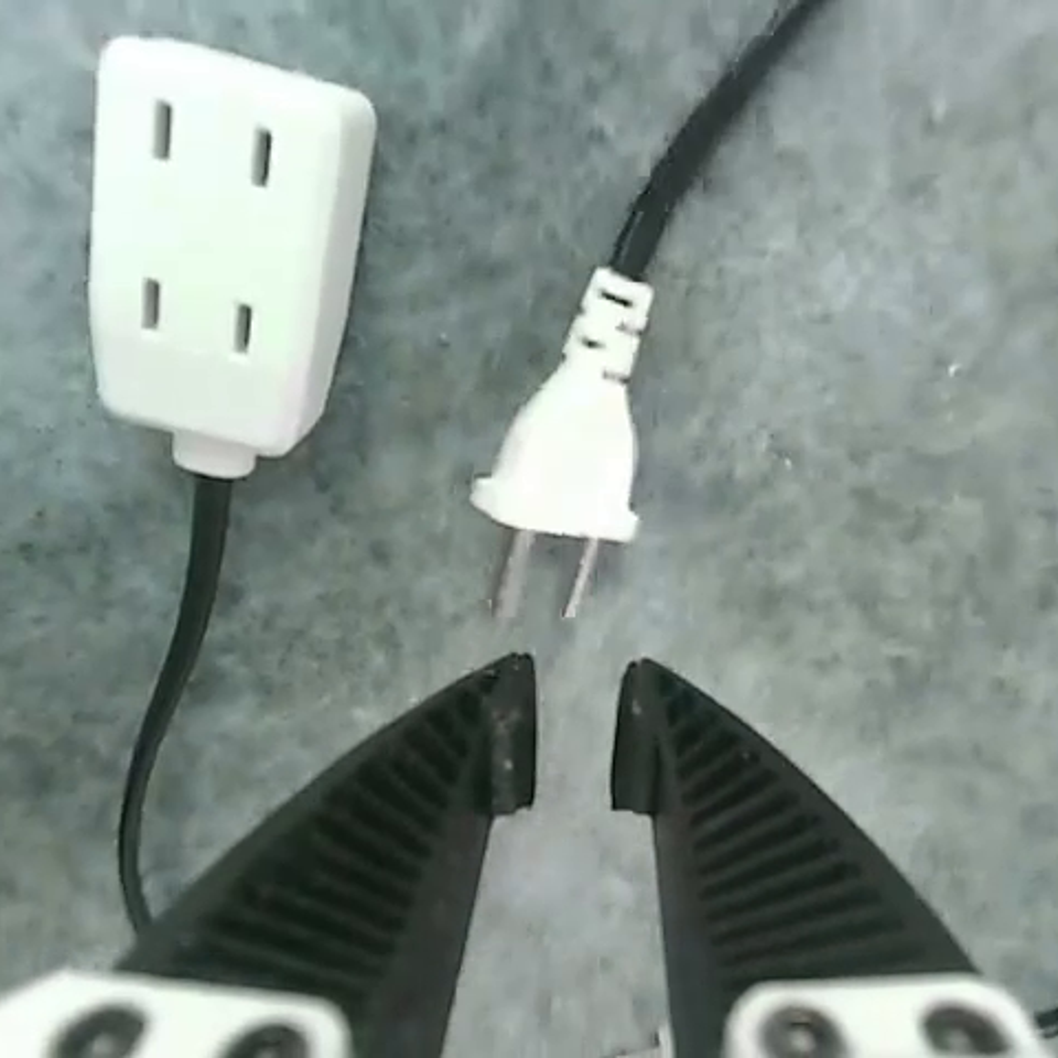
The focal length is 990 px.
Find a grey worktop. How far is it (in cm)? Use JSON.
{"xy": [1039, 441], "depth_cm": 15.7}
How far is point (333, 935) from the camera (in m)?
0.078
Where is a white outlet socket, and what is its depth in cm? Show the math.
Pixel: (225, 232)
Edges: (188, 470), (242, 59)
Size in the image = √((242 - 188)² + (470 - 59)²) = 415 px
Physical size ≈ 5.7 cm
Distance from the camera = focal length × physical size / size in the image = 990 × 5.7 / 415 = 13.6 cm
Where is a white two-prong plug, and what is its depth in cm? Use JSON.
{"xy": [565, 463], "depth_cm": 14.6}
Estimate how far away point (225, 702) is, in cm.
17.7
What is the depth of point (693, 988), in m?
0.085
